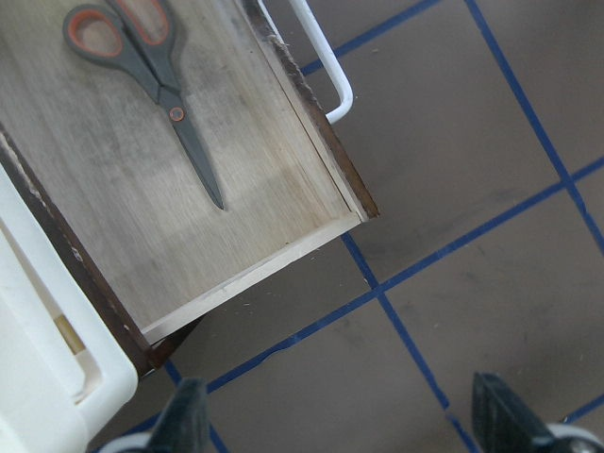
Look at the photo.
the spot at x=174, y=400 depth (from camera) (cm): 12.9
nearer item, the spot at x=99, y=195 vs the spot at x=355, y=79: spot at x=99, y=195
more distant of the spot at x=249, y=268 / the spot at x=505, y=245: spot at x=505, y=245
